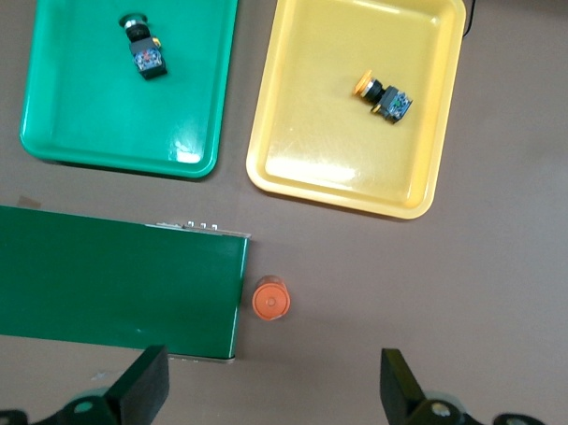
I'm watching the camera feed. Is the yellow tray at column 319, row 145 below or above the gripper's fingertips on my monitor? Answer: Above.
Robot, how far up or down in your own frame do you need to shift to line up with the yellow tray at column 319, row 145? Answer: 0.13 meters up.
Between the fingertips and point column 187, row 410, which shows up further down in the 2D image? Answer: Point column 187, row 410.
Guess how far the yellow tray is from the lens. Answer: 0.52 meters.
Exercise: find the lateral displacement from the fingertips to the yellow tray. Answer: 0.04 meters to the right.
